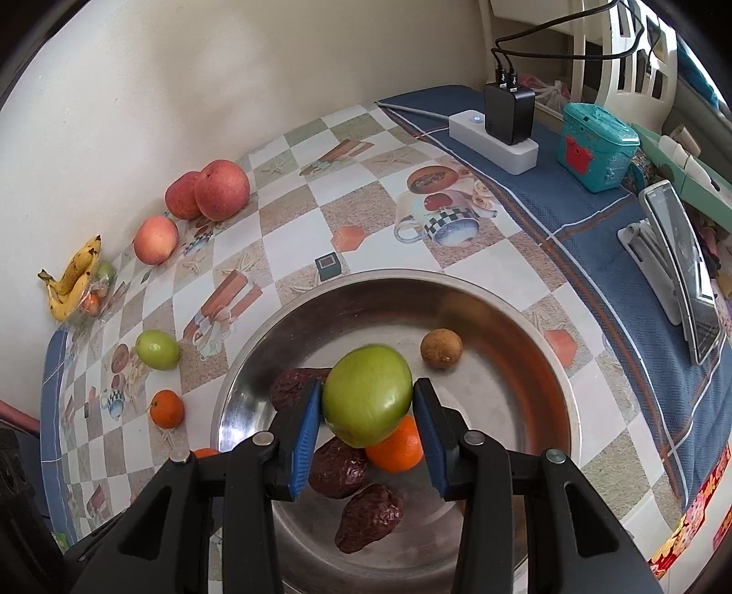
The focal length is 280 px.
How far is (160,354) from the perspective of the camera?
21.3cm

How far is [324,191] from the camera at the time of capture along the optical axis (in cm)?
27.7

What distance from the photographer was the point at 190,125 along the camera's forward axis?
0.313 metres

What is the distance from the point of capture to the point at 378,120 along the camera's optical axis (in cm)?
34.4

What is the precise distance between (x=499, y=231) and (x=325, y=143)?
0.909 feet

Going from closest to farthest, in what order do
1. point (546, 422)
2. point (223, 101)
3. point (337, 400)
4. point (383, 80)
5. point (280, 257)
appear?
1. point (337, 400)
2. point (546, 422)
3. point (280, 257)
4. point (223, 101)
5. point (383, 80)

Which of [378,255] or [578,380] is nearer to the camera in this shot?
[578,380]

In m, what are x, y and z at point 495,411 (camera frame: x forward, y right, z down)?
(0.160, 0.084, 0.063)

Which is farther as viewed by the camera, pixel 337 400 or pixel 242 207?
pixel 242 207

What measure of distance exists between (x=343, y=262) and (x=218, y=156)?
1.163 ft

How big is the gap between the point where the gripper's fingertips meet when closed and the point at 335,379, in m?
0.022

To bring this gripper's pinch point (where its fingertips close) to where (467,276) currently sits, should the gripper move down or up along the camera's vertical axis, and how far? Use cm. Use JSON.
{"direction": "up", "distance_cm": 6.6}

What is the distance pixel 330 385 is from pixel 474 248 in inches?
6.67

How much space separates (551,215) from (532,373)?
152 mm

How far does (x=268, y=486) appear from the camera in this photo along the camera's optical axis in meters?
0.064

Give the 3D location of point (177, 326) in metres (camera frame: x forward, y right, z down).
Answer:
(0.259, -0.205, 0.013)

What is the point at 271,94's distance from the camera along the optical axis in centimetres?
33.1

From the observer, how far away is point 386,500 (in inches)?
5.08

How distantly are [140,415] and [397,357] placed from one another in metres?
0.304

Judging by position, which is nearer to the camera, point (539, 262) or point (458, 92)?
point (539, 262)

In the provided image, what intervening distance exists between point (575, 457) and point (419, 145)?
1.112 feet

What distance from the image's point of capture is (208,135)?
1.120ft

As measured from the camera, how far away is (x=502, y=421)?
155 mm

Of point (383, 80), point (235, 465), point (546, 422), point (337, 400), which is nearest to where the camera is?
point (235, 465)

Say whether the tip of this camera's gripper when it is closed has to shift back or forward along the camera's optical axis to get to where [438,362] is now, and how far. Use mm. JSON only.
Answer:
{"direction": "forward", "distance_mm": 41}

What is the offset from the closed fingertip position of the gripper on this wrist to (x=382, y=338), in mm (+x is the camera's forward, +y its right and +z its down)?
(72, 12, -19)

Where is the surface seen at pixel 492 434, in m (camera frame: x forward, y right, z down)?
(0.155, 0.082, 0.077)
